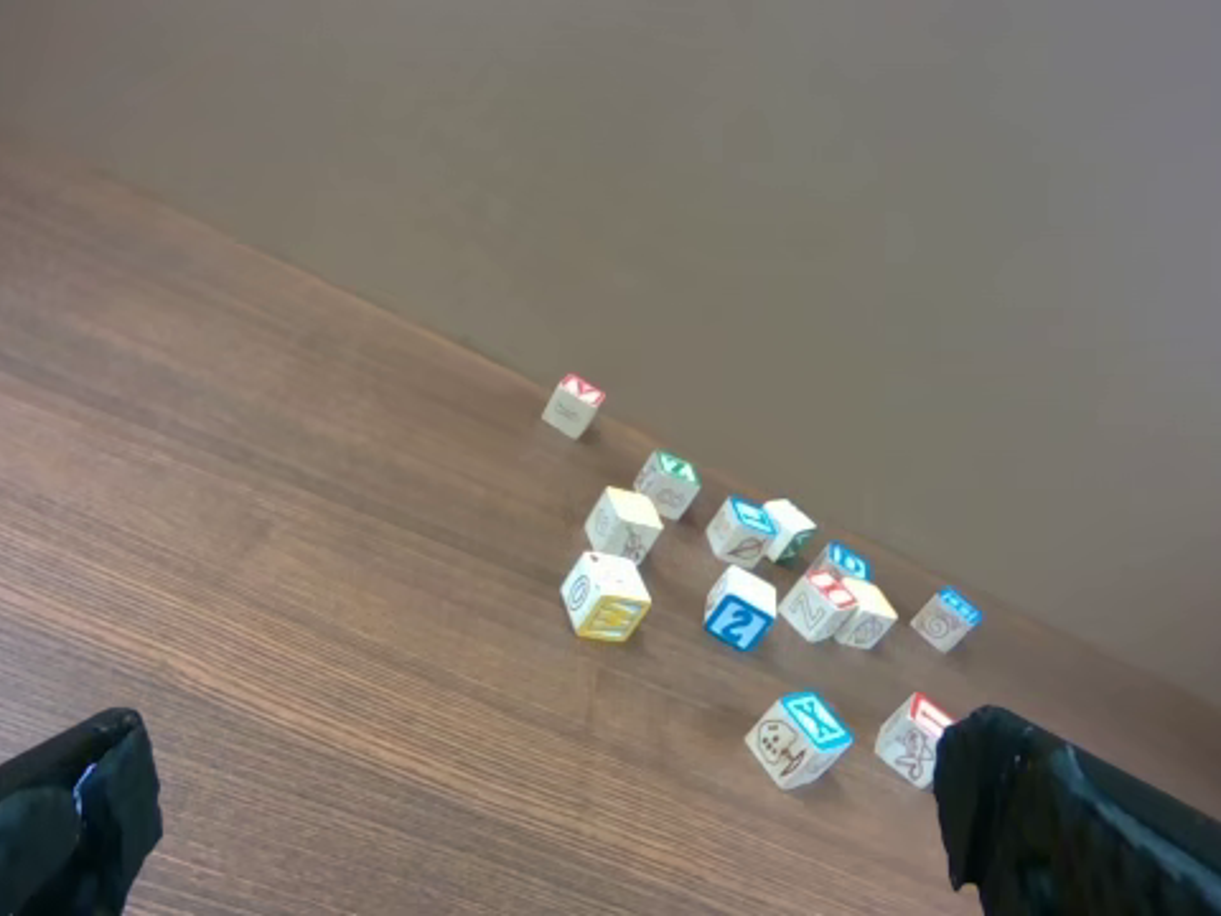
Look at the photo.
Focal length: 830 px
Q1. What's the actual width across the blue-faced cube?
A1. ~1.6 inches

